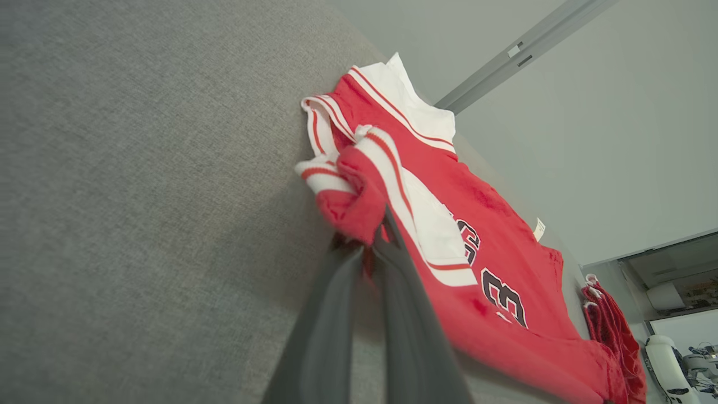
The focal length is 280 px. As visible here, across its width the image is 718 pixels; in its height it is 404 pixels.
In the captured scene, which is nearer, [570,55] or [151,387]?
[151,387]

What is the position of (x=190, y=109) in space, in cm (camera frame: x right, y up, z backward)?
(-9.3, 4.6, -14.9)

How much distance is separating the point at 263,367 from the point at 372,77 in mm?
241

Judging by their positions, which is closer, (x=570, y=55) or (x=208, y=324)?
(x=208, y=324)

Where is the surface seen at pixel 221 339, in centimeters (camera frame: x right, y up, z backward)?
(-6.1, -6.5, -12.0)

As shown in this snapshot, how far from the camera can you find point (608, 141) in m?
0.71

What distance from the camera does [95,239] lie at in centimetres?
10.5

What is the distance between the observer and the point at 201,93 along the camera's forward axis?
0.513ft

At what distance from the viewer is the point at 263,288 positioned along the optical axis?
138 millimetres

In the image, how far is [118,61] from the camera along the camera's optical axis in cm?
13.4

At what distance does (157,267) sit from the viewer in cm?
11.5

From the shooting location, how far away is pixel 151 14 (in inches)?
6.20

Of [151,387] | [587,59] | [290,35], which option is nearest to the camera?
[151,387]

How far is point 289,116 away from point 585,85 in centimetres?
74.9

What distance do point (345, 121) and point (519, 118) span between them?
0.68 meters

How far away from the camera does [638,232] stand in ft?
3.03

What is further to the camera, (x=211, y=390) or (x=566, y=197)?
(x=566, y=197)

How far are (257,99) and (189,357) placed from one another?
14.8 cm

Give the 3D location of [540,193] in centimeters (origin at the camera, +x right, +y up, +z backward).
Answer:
(59.3, 0.2, -88.8)

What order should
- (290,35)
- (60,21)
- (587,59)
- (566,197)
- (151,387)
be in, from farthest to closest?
(566,197) > (587,59) > (290,35) > (60,21) > (151,387)

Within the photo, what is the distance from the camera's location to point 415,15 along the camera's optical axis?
1.975ft

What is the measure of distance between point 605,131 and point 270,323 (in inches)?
35.90

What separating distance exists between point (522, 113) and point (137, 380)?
2.769 ft
